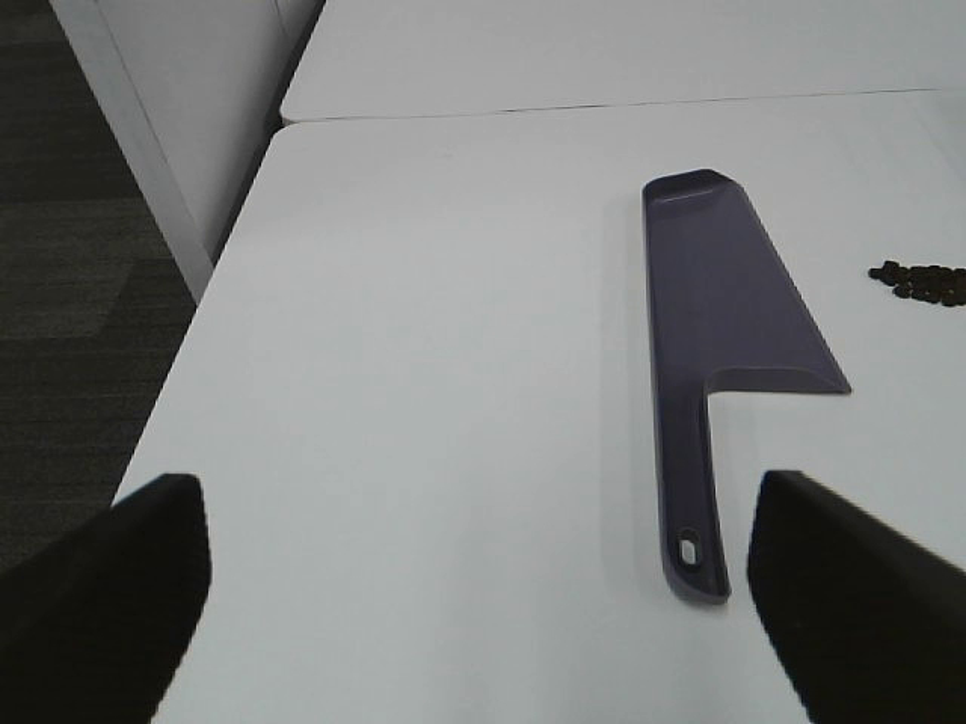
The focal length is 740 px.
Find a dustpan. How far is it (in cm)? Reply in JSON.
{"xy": [725, 302], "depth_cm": 51.2}
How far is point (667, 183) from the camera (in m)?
0.59
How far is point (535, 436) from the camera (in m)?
0.45
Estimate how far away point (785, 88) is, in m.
0.69
